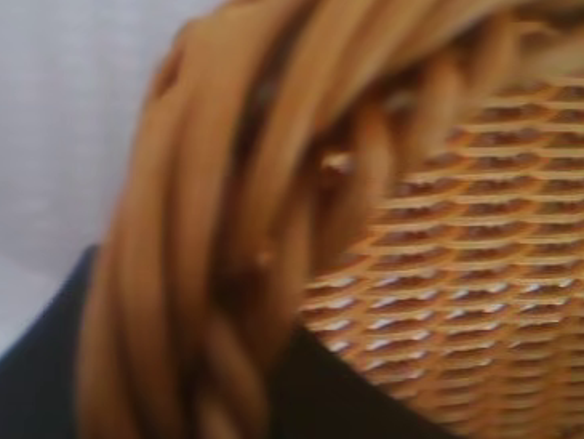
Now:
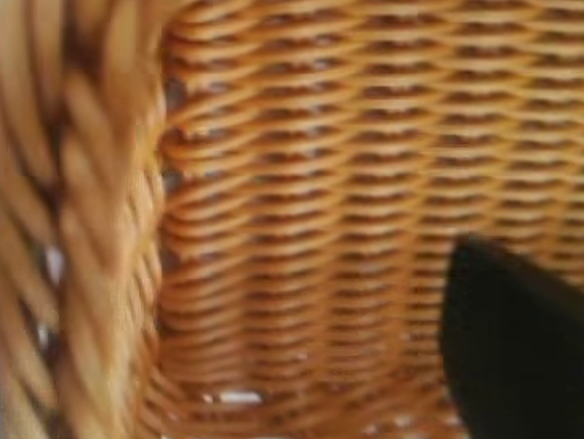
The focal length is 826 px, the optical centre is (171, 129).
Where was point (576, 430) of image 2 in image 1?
on the gripper
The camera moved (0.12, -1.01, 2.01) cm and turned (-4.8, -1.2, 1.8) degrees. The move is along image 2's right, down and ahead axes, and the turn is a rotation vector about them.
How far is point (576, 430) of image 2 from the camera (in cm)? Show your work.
Same point in image 1: it moves with the camera, so can't triangulate
Depth ~ 9.1 cm
